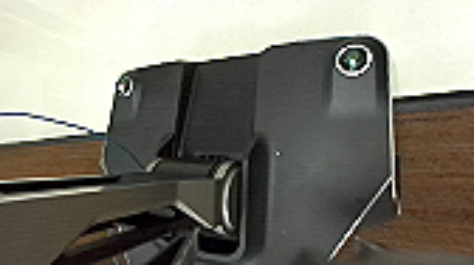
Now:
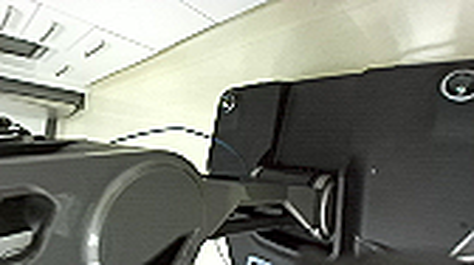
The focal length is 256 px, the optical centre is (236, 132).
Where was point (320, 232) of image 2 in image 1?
[224, 229]
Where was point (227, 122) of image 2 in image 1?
[124, 110]
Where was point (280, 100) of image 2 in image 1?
[184, 81]
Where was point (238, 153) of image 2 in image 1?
[137, 146]
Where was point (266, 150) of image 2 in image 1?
[168, 139]
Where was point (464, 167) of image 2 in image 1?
[358, 143]
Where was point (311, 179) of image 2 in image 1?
[212, 167]
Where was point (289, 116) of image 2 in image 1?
[194, 101]
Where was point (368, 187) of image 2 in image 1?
[272, 172]
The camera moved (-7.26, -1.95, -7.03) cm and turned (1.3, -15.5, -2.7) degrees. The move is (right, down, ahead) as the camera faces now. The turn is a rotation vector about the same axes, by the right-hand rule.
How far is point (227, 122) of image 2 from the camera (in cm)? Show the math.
In image 1: (124, 110)
Lens distortion: small
Without the rotation = (124, 110) rotated by (-1.3, 15.5, 2.7) degrees = (200, 114)
Shift in x = 200 - 227 = -27 px
Pixels from centre = 200 - 236 = -36 px
Depth = (focal length * move right - pixels from centre * move ahead) / shift = (256 * (-7.26) - (-36) * (-7.03)) / (-27) = (-1858.56 - 253.08) / (-27) = -2111.64 / (-27) = 78.2 cm
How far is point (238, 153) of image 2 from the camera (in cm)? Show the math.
In image 1: (137, 146)
Lens distortion: small
Without the rotation = (137, 146) rotated by (-1.3, 15.5, 2.7) degrees = (210, 148)
Shift in x = 210 - 238 = -28 px
Pixels from centre = 210 - 236 = -26 px
Depth = (focal length * move right - pixels from centre * move ahead) / shift = (256 * (-7.26) - (-26) * (-7.03)) / (-28) = (-1858.56 - 182.78) / (-28) = -2041.34 / (-28) = 72.9 cm
